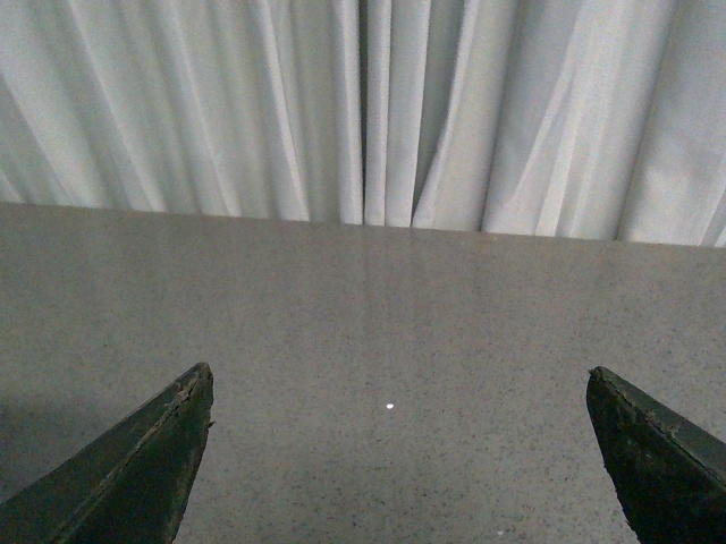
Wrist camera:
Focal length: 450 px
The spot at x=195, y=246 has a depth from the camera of twenty-six inches.
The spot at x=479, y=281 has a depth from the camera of twenty-two inches.
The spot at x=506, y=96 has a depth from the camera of twenty-two inches.
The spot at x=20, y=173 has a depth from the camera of thirty-one inches.
